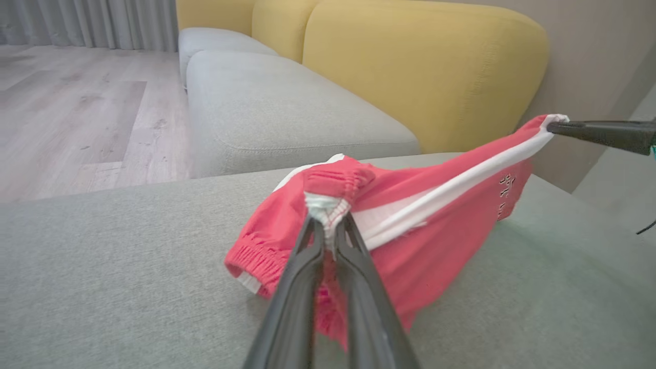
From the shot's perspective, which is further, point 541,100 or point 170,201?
point 541,100

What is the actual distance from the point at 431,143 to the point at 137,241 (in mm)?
723

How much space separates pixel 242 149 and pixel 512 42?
67.0 cm

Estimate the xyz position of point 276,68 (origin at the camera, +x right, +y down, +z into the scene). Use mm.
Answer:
(-204, -504, 986)

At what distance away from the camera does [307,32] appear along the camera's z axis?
1.343 m

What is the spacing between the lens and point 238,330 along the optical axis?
0.163m

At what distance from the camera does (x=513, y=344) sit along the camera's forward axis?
18.8cm

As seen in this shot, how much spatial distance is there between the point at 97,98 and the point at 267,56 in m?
1.019

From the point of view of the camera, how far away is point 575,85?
0.652 meters

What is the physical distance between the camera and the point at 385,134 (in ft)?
2.116

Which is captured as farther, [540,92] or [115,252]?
[540,92]

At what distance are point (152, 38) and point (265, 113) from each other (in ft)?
9.864

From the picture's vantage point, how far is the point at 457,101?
651 millimetres

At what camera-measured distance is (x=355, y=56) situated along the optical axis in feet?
3.259

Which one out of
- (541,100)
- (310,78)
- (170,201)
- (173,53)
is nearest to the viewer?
(170,201)

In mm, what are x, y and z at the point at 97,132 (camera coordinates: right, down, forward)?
(-1010, -280, 1060)

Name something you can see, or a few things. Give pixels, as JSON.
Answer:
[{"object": "garment", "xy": [435, 230]}]

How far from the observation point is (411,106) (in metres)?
0.767
